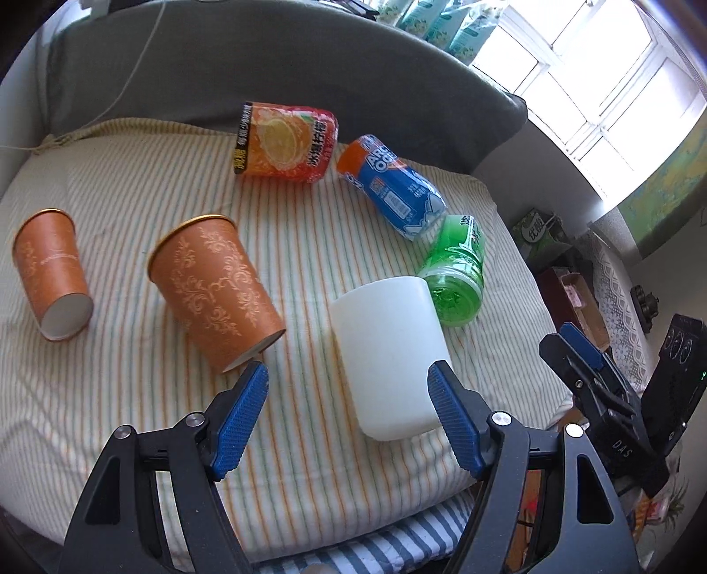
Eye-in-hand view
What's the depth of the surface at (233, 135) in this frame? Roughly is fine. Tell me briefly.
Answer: The range from the camera to the surface at (233, 135) is 0.28 metres.
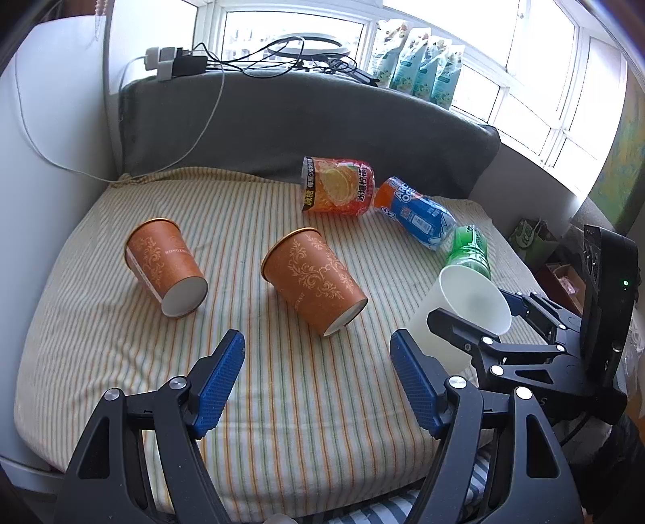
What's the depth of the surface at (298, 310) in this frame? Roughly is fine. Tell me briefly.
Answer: The range from the camera to the surface at (298, 310) is 0.21 metres.
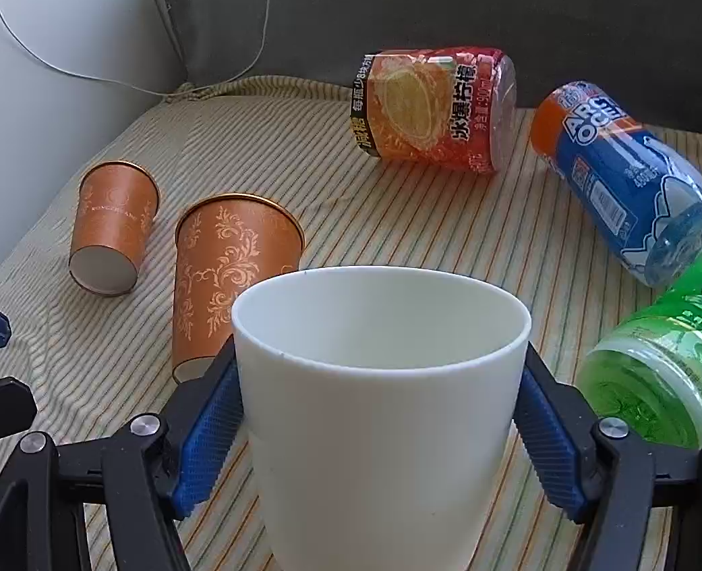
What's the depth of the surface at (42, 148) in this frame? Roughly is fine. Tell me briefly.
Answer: The range from the camera to the surface at (42, 148) is 0.40 metres.
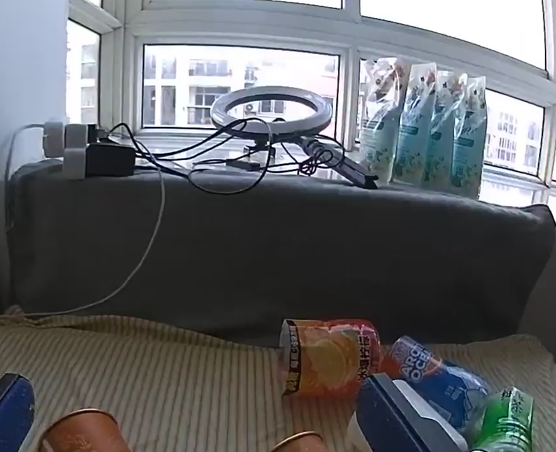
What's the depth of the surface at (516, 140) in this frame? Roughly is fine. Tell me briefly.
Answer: The range from the camera to the surface at (516, 140) is 1.33 metres.
